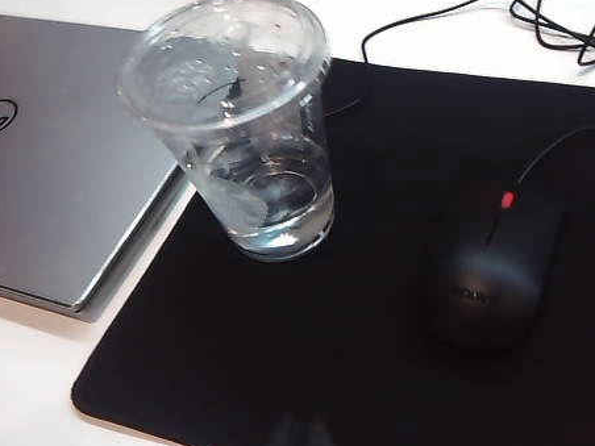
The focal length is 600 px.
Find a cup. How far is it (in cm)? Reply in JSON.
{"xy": [224, 76], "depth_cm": 26.9}
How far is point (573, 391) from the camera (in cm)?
27.9
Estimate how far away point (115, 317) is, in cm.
33.4
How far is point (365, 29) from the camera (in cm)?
47.8
